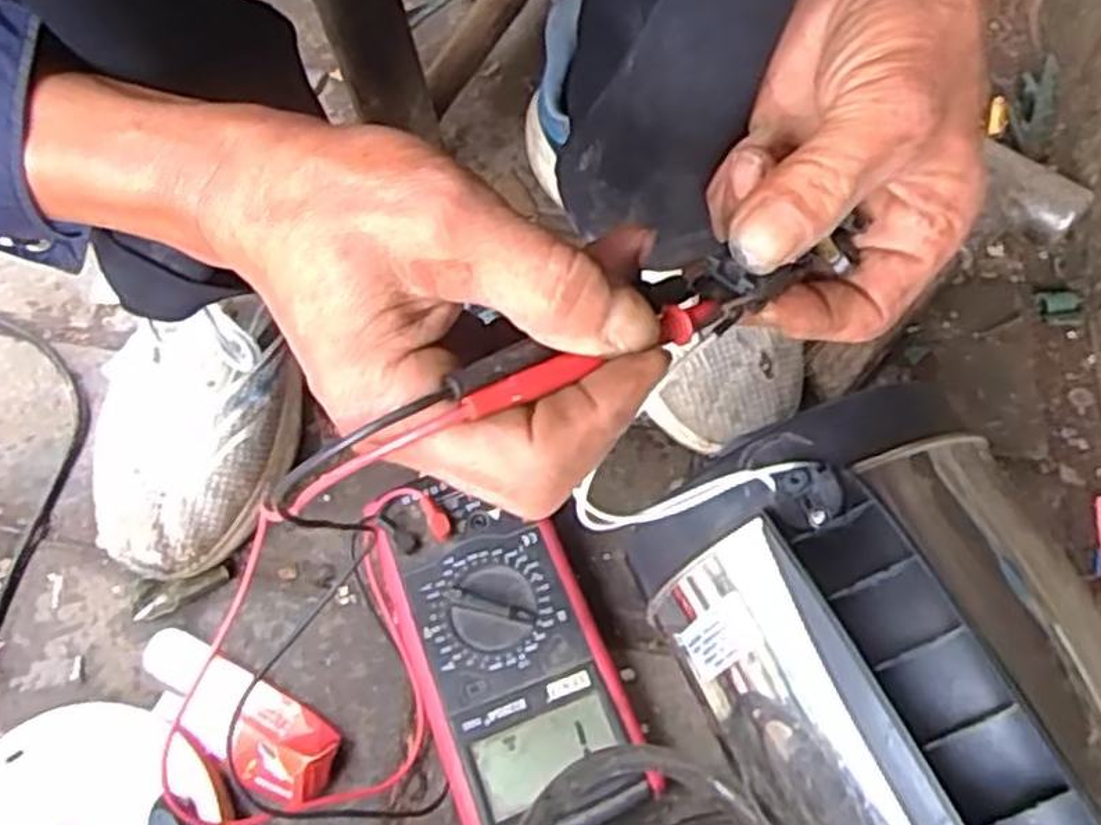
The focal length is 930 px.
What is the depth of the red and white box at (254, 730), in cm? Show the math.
Edge pixels: (141, 662), (331, 780)
Physical size ~ 10.7 cm
Size in the image = sqrt((331 - 141)**2 + (780 - 662)**2) = 224 px
Distance = focal length * physical size / size in the image = 930 * 10.7 / 224 = 44.4 cm
